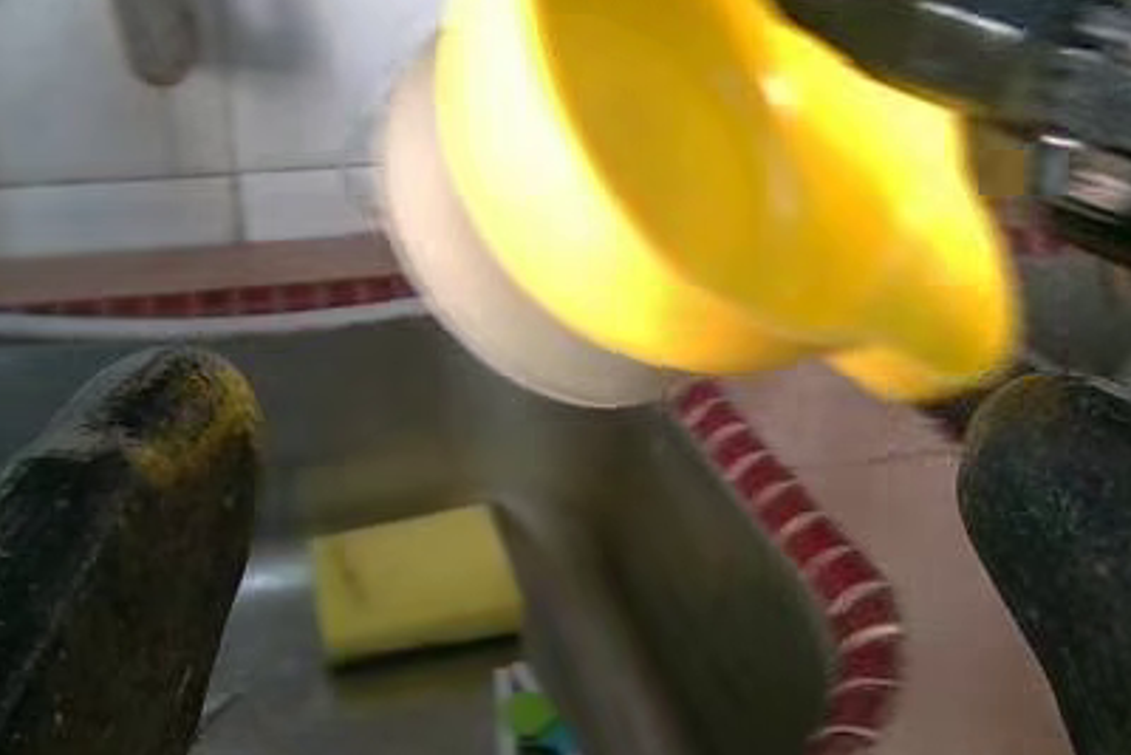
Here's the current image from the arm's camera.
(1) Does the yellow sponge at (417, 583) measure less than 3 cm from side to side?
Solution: no
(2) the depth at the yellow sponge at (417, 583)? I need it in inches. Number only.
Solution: 21.1
